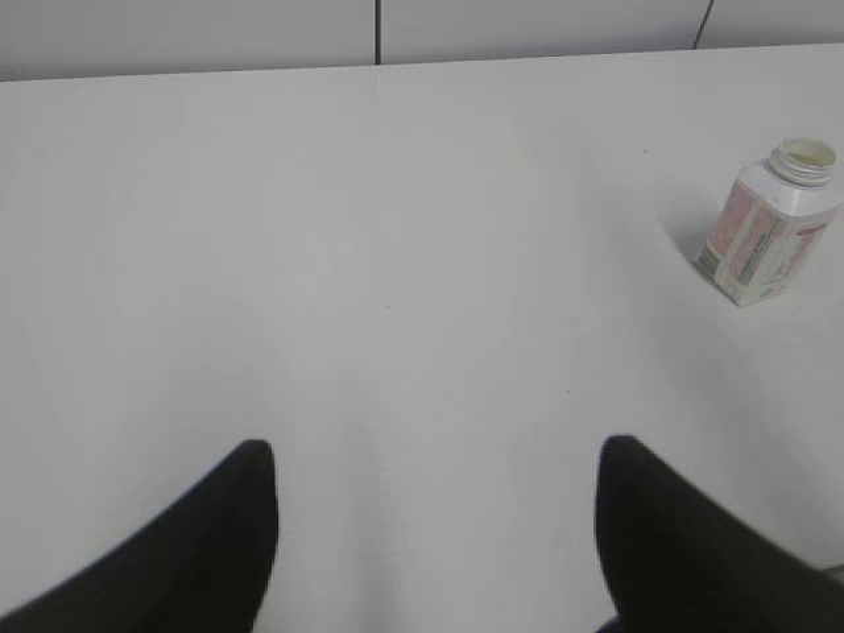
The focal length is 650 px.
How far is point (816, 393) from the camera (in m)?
0.32
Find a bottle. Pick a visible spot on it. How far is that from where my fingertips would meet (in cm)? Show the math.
Where the fingertips would meet: pixel (436, 486), depth ≈ 12.0 cm
Bottle: pixel (783, 203), depth ≈ 31.5 cm
Forward = object depth - fingertip depth = 31.5 - 12.0 = 19.5 cm
Right of the fingertips ≈ 17.1 cm
Down from the fingertips ≈ -7.9 cm
Distance = sqrt(forward^2 + right^2 + down^2) = sqrt(19.5^2 + 17.1^2 + (-7.9)^2) = 27.1 cm
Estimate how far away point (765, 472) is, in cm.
29.3
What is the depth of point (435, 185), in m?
0.44
